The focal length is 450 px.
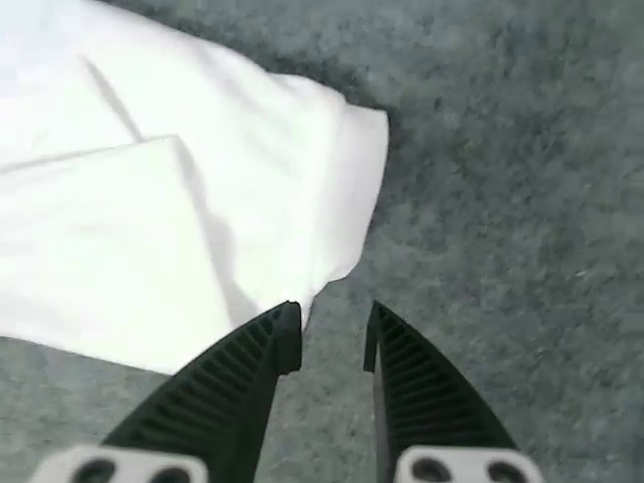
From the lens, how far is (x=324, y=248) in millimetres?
162

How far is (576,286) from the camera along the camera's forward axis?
0.185 metres

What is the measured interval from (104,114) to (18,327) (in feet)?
0.285

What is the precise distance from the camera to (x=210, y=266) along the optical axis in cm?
16.6

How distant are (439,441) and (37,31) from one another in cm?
17.7

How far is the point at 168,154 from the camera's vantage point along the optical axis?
0.156 meters

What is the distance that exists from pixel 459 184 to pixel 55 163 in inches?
5.74

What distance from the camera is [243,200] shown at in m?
0.162

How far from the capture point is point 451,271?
18.2 centimetres

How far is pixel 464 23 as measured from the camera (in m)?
0.164

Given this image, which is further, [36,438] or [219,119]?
[36,438]

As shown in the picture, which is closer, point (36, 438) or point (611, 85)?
point (611, 85)

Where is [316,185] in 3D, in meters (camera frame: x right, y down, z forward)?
(-0.005, -0.020, 0.158)

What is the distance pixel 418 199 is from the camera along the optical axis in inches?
6.92

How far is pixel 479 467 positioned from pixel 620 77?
0.161m

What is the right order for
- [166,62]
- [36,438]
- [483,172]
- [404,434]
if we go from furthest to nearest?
[36,438]
[483,172]
[166,62]
[404,434]

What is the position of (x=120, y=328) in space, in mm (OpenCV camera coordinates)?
(-79, 33, 171)

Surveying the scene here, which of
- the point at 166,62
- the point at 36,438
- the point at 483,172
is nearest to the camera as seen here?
the point at 166,62

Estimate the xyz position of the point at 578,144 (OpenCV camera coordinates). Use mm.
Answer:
(94, -37, 174)

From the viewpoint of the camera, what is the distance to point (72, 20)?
0.506ft

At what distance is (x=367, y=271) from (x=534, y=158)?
0.253 ft

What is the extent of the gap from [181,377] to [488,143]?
0.136m

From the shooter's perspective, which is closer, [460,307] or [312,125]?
[312,125]
